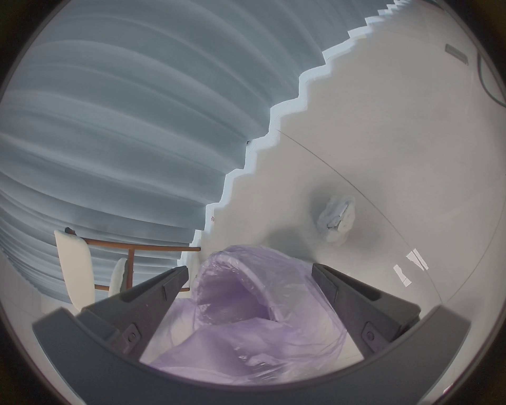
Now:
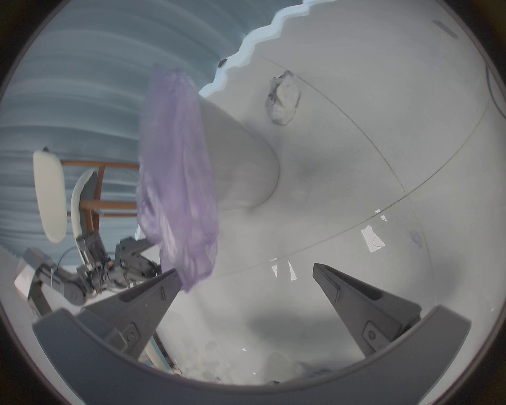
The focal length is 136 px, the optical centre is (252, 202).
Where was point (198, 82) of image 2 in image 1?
[227, 166]
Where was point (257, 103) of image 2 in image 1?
[302, 212]
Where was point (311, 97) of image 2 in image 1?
[364, 213]
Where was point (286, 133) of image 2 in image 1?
[338, 255]
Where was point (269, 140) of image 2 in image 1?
[320, 261]
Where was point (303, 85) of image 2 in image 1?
[354, 196]
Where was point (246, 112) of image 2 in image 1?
[290, 221]
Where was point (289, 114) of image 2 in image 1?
[343, 237]
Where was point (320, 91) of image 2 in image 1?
[373, 205]
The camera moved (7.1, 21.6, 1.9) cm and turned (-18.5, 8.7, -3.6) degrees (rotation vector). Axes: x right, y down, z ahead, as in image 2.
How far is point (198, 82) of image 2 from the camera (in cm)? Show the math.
In image 1: (227, 166)
Lens distortion: too large to triangulate
Depth by eye ≈ 50.4 cm
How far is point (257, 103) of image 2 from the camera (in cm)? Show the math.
In image 1: (302, 212)
Lens distortion: too large to triangulate
Depth by eye ≈ 36.3 cm
